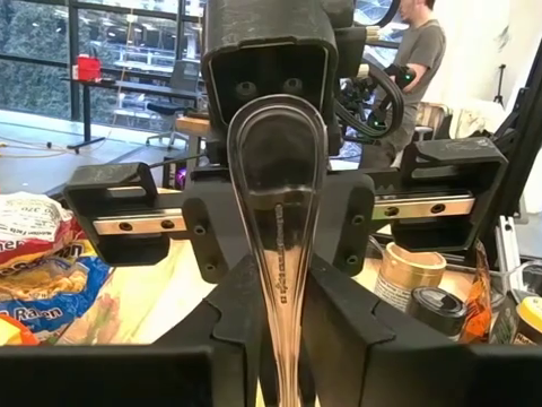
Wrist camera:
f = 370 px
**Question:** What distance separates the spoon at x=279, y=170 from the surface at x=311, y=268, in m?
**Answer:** about 0.027 metres

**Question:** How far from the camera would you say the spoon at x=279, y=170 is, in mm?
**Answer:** about 96 millimetres

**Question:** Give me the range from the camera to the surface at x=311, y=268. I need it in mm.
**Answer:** about 94 millimetres

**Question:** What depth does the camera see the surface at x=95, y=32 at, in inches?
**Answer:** about 156.9 inches

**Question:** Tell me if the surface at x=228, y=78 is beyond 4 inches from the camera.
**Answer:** yes

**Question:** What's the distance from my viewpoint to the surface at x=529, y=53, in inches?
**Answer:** about 144.0 inches

